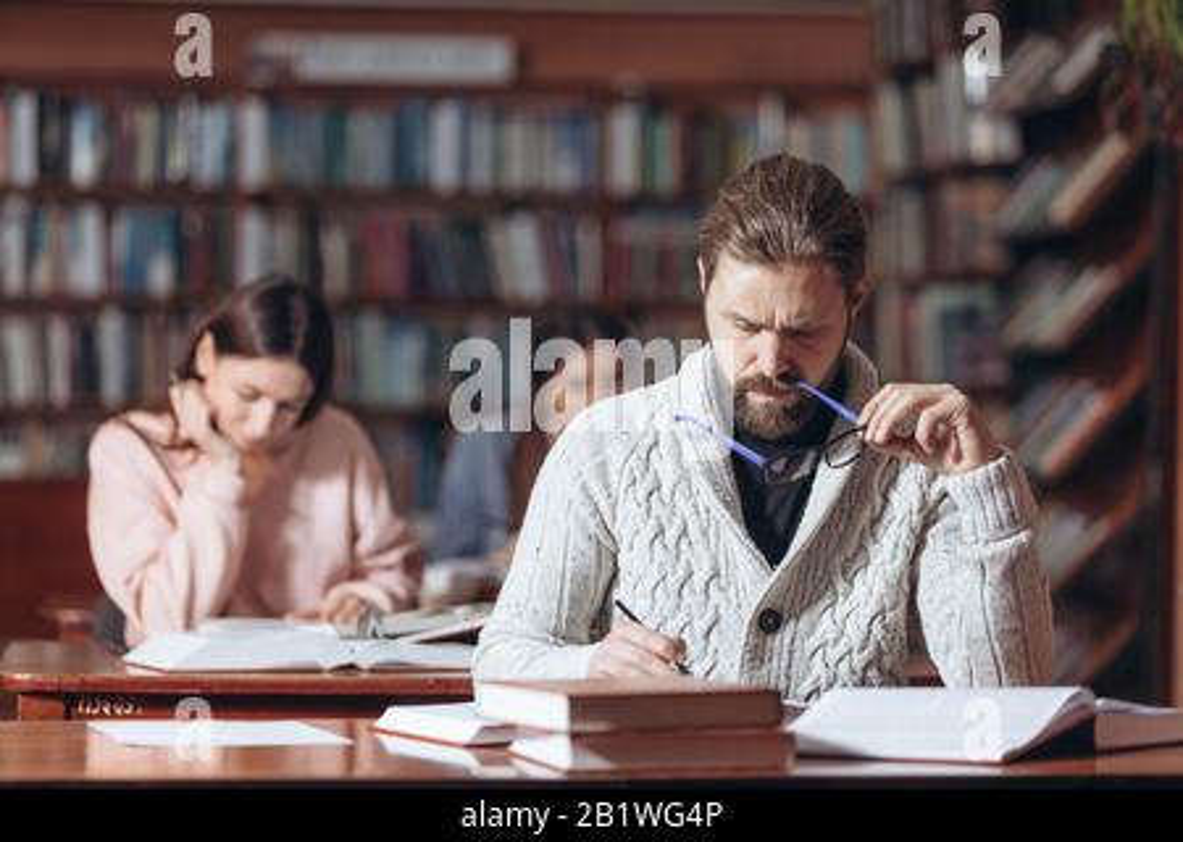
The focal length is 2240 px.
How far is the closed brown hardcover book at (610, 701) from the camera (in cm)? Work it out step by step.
Endpoints: (477, 705), (784, 705)
Real size: about 23.6 cm
Size in the image = 784 - 477 = 307 px
Distance from the camera = focal length * real size / size in the image = 2240 * 23.6 / 307 = 172.2 cm
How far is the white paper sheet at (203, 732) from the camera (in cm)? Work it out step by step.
Endpoints: (97, 733), (338, 733)
Real size: about 21.6 cm
Size in the image = 338 - 97 = 241 px
Distance from the camera = focal length * real size / size in the image = 2240 * 21.6 / 241 = 200.8 cm
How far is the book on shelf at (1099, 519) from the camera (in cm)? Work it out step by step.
Endpoints: (1043, 556), (1143, 465)
Real size: about 34.4 cm
Size in the image = sqrt((1143 - 1043)^2 + (556 - 465)^2) = 135 px
Distance from the camera = focal length * real size / size in the image = 2240 * 34.4 / 135 = 570.8 cm
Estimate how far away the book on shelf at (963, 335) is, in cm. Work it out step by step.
Endpoints: (962, 282), (963, 387)
Real size: about 29.5 cm
Size in the image = sqrt((963 - 962)^2 + (387 - 282)^2) = 105 px
Distance from the camera = focal length * real size / size in the image = 2240 * 29.5 / 105 = 629.3 cm
